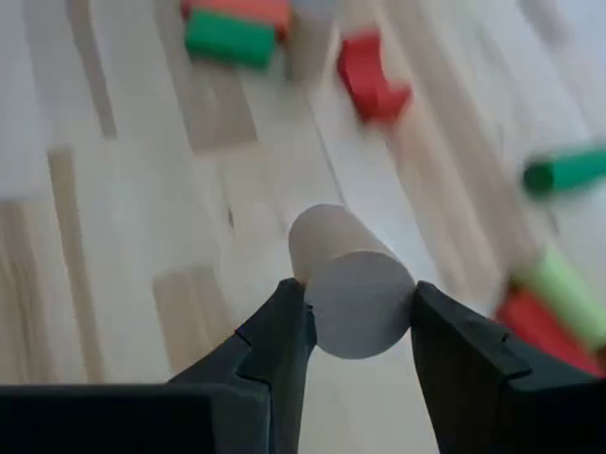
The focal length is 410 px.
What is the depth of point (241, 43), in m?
0.292
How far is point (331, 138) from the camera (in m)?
0.296
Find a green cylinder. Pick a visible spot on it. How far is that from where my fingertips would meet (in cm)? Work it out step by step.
Where the fingertips would meet: at (360, 299), depth ≈ 10.9 cm
Green cylinder: at (562, 174), depth ≈ 28.3 cm
Forward = object depth - fingertip depth = 28.3 - 10.9 = 17.4 cm
Right of the fingertips ≈ 15.8 cm
Down from the fingertips ≈ -5.7 cm
Distance = √(forward² + right² + down²) = √(17.4² + 15.8² + (-5.7)²) = 24.2 cm
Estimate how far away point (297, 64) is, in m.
0.287
